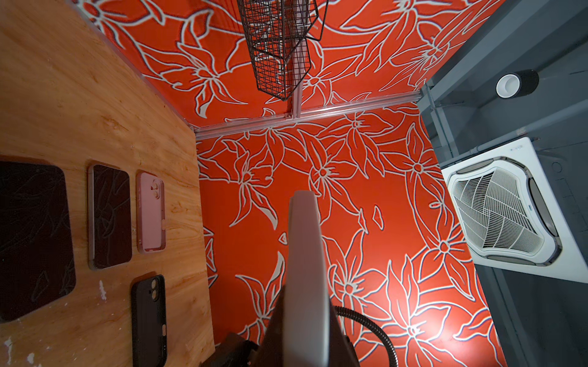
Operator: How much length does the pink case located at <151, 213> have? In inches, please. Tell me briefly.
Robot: Roughly 5.9 inches at its longest.
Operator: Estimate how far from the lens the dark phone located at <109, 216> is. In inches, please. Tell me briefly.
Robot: I'd say 12.7 inches.
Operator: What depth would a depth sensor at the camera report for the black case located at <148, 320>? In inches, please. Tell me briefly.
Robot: 14.5 inches.
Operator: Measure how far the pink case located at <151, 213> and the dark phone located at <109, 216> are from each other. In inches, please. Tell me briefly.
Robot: That's roughly 4.1 inches.
